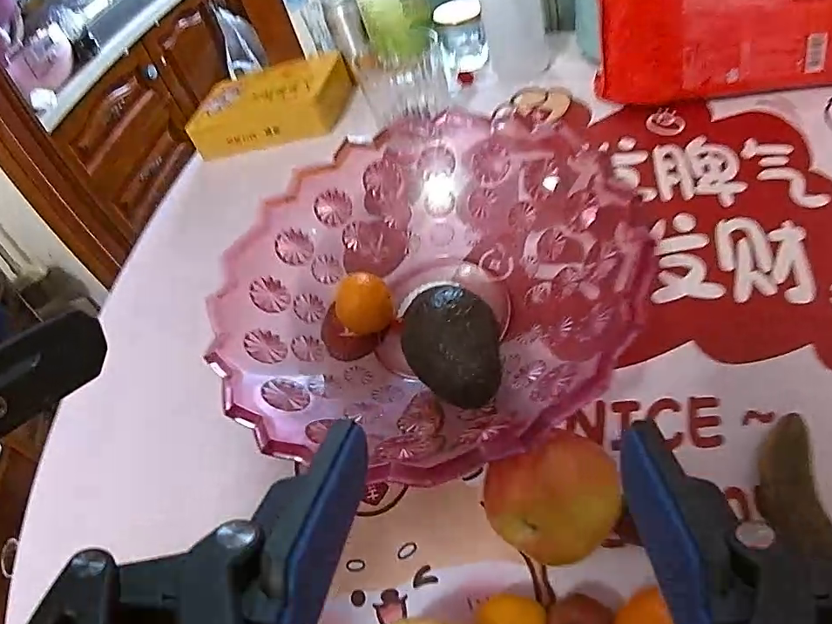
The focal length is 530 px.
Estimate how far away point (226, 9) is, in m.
1.549
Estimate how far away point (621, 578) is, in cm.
24.4
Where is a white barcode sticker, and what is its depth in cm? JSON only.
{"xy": [818, 42], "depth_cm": 40.7}
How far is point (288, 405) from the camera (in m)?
0.284
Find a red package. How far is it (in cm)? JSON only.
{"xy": [701, 23], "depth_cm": 39.3}
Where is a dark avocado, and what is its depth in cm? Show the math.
Pixel: (449, 337)
Edge pixels: (451, 285), (451, 403)
Size in pixels = 403 - 285 = 118 px
Actual size ≈ 6.8 cm
Depth = focal length × actual size / size in pixels = 530 × 6.8 / 118 = 30.5 cm
